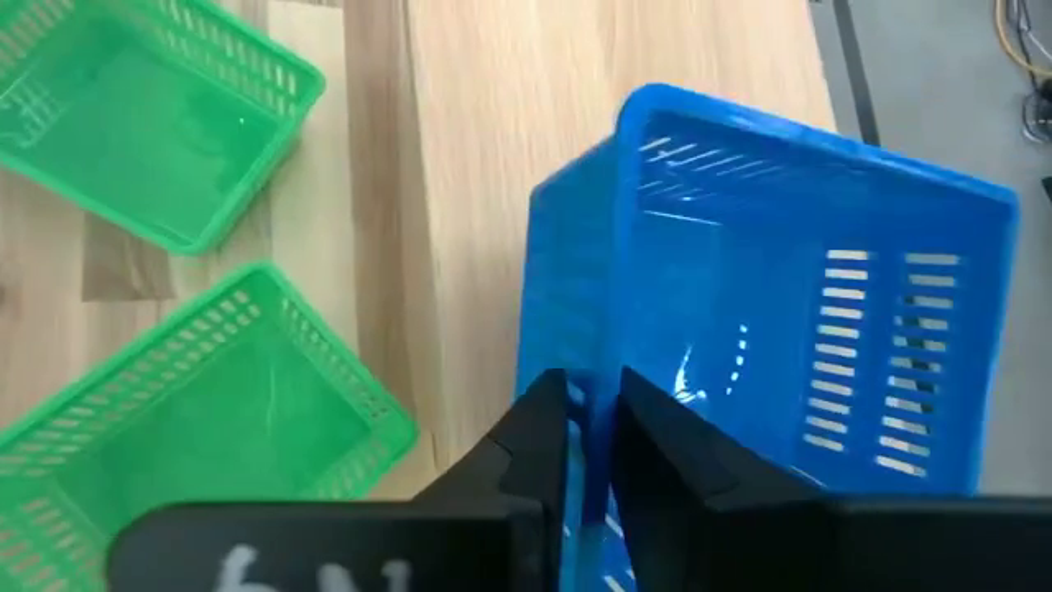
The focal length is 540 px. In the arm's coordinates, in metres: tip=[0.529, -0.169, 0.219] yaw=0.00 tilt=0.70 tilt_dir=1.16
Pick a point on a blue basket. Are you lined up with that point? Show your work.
Blue basket: at (768, 262)
Going straight down, the gripper lands at: (425, 426)
Offset right in the image ≈ 0.097 m
Offset up in the image ≈ 0.055 m
Image right, in the arm's axes = (cos(yaw), sin(yaw)) = (cos(0.00), sin(0.00)) = (1.000, 0.000)
Image up, in the arm's axes = (-sin(yaw), cos(yaw)) = (0.000, 1.000)
Move = offset right · image right + offset up · image up = 0.097 · (1.000, 0.000) + 0.055 · (0.000, 1.000) = (0.097, 0.055) m
New position = tip + move = (0.529, -0.169) + (0.097, 0.055) = (0.626, -0.114) m
Length of the move = √(0.097² + 0.055²) = 0.112 m
Lined up (within 0.02 m)? 0.112 ≥ 0.02, so no
